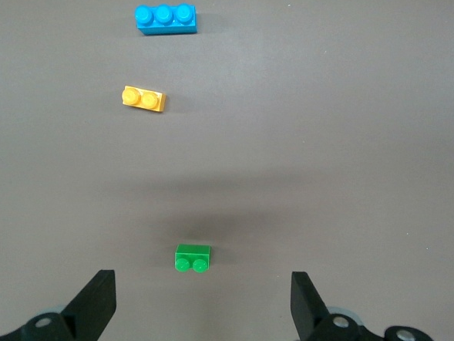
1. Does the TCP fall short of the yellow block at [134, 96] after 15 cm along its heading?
Yes
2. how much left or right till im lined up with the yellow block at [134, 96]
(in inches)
Left: 5.2 in
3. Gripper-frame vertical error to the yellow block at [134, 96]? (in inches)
Up: 5.7 in
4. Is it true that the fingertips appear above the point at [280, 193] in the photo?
No
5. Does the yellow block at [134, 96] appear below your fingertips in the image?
No
